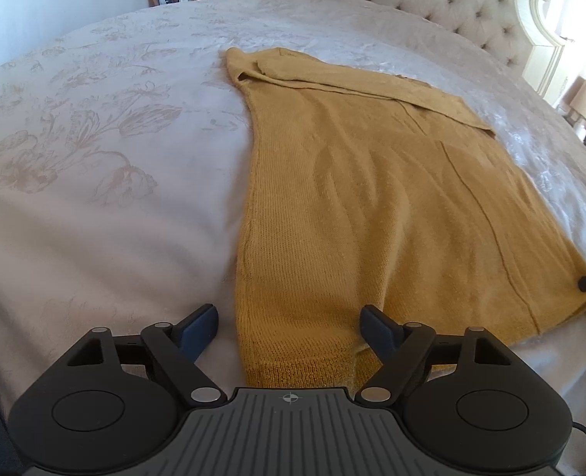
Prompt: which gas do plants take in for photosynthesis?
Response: Carbon dioxide

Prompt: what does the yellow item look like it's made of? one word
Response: Fabric

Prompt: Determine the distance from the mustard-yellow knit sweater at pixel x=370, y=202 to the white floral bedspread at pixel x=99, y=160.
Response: 8.0 inches

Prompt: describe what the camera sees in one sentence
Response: A mustard-yellow knitted garment is spread out on a pale, patterned bed cover, with black gripper parts along the bottom edge and a tufted surface in the background.

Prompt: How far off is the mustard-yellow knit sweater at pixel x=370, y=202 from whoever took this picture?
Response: 7.6 inches

